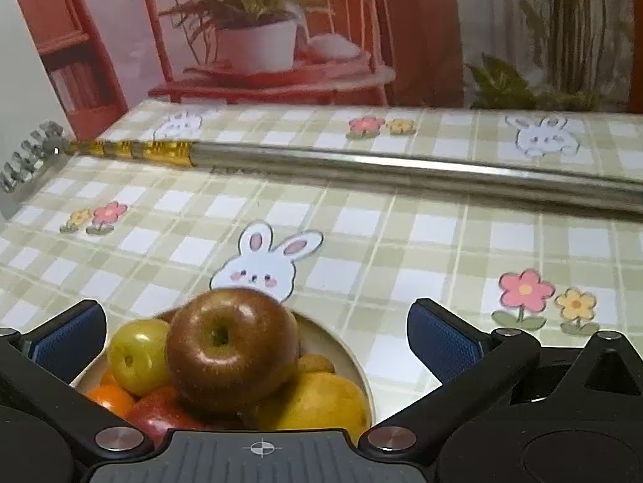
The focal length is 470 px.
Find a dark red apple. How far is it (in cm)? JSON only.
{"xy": [231, 347], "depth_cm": 20.0}
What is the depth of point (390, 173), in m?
0.402
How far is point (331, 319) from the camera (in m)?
0.315
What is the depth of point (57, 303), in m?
0.396
